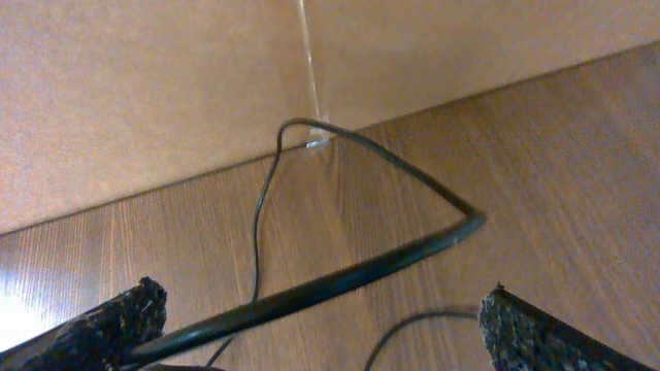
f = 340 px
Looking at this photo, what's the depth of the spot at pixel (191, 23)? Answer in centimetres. 19.0 cm
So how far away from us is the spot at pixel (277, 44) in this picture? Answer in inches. 8.7 in
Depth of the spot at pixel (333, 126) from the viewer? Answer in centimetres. 31.6 cm
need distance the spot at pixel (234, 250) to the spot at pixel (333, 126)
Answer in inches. 5.7 in
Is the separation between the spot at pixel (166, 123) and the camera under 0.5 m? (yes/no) Yes
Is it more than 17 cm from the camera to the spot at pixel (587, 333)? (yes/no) Yes
